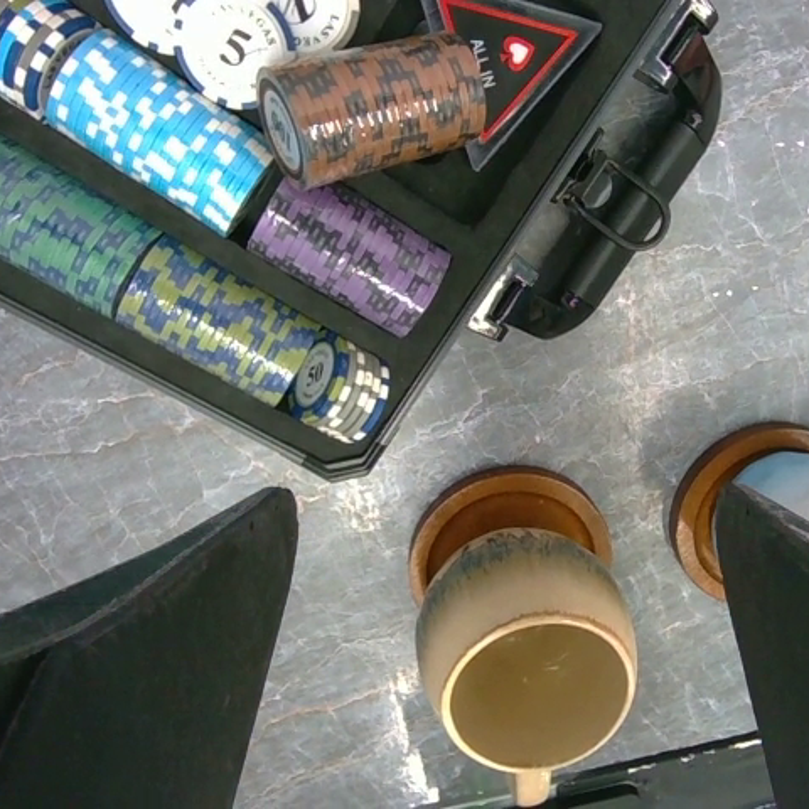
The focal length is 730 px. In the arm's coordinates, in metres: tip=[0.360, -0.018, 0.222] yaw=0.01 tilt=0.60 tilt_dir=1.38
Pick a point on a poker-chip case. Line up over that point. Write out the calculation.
Poker-chip case: pixel (551, 176)
Where the gripper would land: (452, 340)
Gap right in the picture ≈ 0.041 m
Gap up in the picture ≈ 0.065 m
Picture right, in the arm's axes = (cos(yaw), sin(yaw)) = (cos(0.01), sin(0.01)) = (1.000, 0.010)
Picture up, in the arm's axes = (-sin(yaw), cos(yaw)) = (-0.010, 1.000)
Move = gap right × picture right + gap up × picture up = 0.041 × (1.000, 0.010) + 0.065 × (-0.010, 1.000) = (0.040, 0.065) m
Goal = tip + move = (0.360, -0.018) + (0.040, 0.065) = (0.400, 0.047) m
Distance to move = √(0.040² + 0.065²) = 0.076 m
Lined up before moving (within 0.02 m)? 0.076 ≥ 0.02, so no
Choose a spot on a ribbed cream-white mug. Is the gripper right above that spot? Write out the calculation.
Ribbed cream-white mug: pixel (523, 624)
Where the gripper would land: (452, 340)
Gap right in the picture ≈ 0.023 m
Gap up in the picture ≈ -0.110 m
Picture right, in the arm's axes = (cos(yaw), sin(yaw)) = (cos(0.01), sin(0.01)) = (1.000, 0.010)
Picture up, in the arm's axes = (-sin(yaw), cos(yaw)) = (-0.010, 1.000)
Move = gap right × picture right + gap up × picture up = 0.023 × (1.000, 0.010) + (-0.110) × (-0.010, 1.000) = (0.024, -0.110) m
Goal = tip + move = (0.360, -0.018) + (0.024, -0.110) = (0.384, -0.128) m
Distance to move = √(0.024² + (-0.110)²) = 0.113 m
Lined up (within 0.02 m)? 0.113 ≥ 0.02, so no
